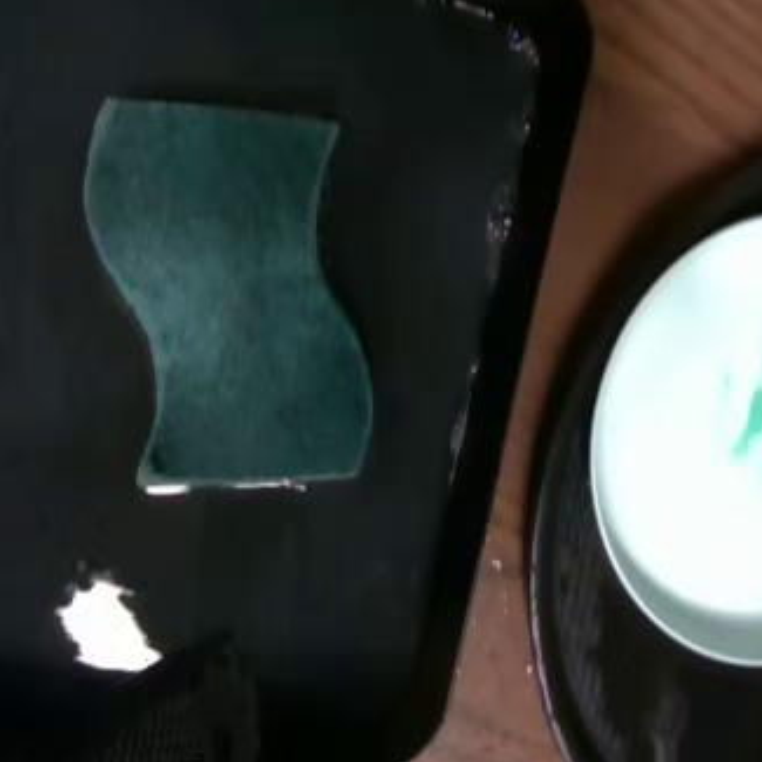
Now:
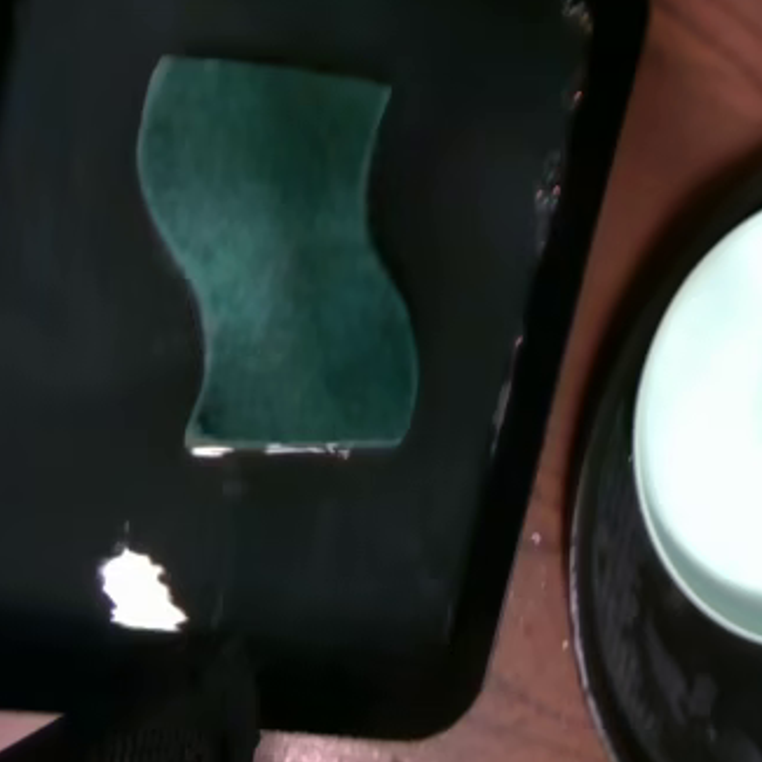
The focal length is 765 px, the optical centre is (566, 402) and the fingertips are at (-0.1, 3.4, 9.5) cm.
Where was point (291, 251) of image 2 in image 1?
[241, 287]
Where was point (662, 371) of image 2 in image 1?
[616, 397]
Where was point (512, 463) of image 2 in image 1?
[470, 486]
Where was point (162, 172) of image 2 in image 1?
[110, 212]
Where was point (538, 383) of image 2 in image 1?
[494, 407]
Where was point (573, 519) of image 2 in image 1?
[532, 546]
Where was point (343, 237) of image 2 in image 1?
[293, 272]
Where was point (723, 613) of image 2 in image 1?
[684, 633]
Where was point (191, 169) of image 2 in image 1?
[138, 209]
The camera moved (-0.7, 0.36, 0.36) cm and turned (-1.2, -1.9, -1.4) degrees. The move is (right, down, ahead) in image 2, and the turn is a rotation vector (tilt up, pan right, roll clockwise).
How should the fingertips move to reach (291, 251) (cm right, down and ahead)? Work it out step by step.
In image 1: (241, 287)
Lens distortion: small
Without the rotation = (241, 287) rotated by (1.2, 1.9, 1.4) degrees = (273, 265)
Shift in x = 273 - 291 = -18 px
Pixels from centre = 273 - 566 = -293 px
Depth = (focal length × move right - pixels from centre × move ahead) / shift = (765 × (-0.7) - (-293) × 0.36) / (-18) = (-535.5 - (-105.48)) / (-18) = -430.02 / (-18) = 23.9 cm
Right of the camera = (x - centre x) × depth / focal length = (291 - 566) × 23.9 / 765 = -8.6 cm
Down from the camera = (y - centre y) × depth / focal length = (251 - 402) × 23.9 / 765 = -4.7 cm
Offset = (right, down, depth) - fingertips = (-8.6, -4.7, 23.9) - (-0.1, 3.4, 9.5) = (-8.5, -8.1, 14.4) cm
Is that point where the fingertips would close? no
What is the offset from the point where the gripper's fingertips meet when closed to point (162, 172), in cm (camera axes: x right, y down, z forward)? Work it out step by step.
In image 1: (110, 212)
Lens distortion: small, but the parallax is too slight for a reliable depth
Estimated depth ≈ 22.0 cm
Right of the camera = (x - centre x) × depth / focal length = (162 - 566) × 22.0 / 765 = -11.6 cm
Down from the camera = (y - centre y) × depth / focal length = (172 - 402) × 22.0 / 765 = -6.6 cm
Offset = (right, down, depth) - fingertips = (-11.6, -6.6, 22.0) - (-0.1, 3.4, 9.5) = (-11.5, -10.0, 12.5) cm
Is that point where the fingertips would close? no
